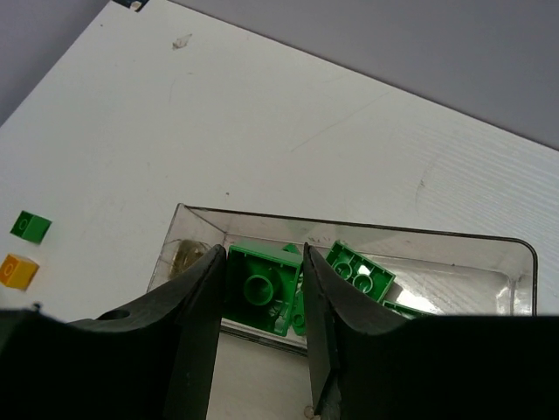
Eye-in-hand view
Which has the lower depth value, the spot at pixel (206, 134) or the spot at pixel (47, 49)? the spot at pixel (206, 134)
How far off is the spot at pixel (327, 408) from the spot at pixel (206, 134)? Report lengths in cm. 33.7 centimetres
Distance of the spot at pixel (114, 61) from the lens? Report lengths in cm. 52.0 centimetres
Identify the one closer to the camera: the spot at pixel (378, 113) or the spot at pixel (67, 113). the spot at pixel (378, 113)
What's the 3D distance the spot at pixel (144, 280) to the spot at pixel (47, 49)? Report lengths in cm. 54.7 centimetres
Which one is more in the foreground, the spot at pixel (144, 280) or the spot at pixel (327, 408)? the spot at pixel (327, 408)
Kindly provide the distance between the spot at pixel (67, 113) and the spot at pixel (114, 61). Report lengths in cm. 10.7 centimetres
